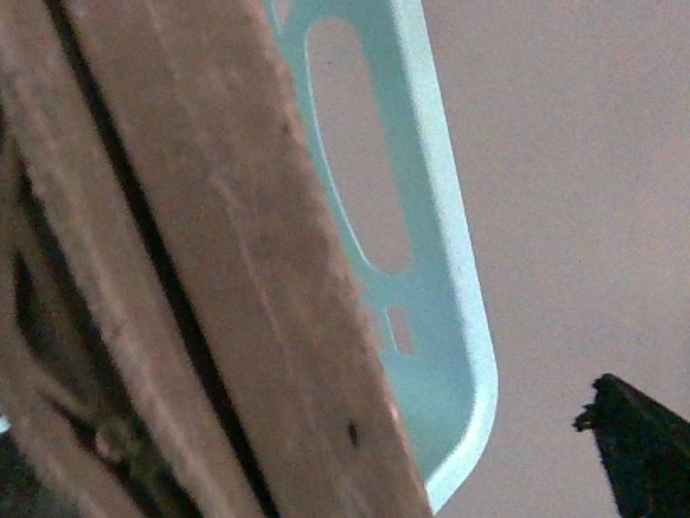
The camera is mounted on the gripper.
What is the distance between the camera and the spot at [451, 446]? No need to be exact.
11 inches
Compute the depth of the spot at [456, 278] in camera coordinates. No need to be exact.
11 inches
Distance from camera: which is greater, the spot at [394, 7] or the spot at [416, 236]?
The spot at [416, 236]
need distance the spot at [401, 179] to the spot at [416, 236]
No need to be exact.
1 inch
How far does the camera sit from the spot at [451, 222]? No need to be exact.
10 inches
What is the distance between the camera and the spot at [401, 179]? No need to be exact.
10 inches
